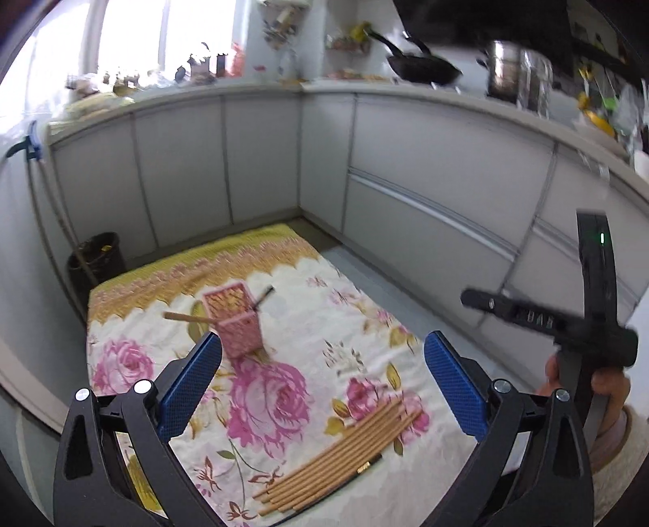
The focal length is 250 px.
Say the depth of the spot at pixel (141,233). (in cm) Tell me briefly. The z-distance from the camera to the spot at pixel (141,233) is 91.4cm.
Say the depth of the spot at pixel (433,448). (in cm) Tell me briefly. Looking through the camera, the spot at pixel (433,448) is about 26.4cm away.
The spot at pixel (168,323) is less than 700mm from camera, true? yes
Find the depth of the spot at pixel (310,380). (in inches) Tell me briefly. The spot at pixel (310,380) is at a depth of 14.4in.
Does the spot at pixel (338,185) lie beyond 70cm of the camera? yes
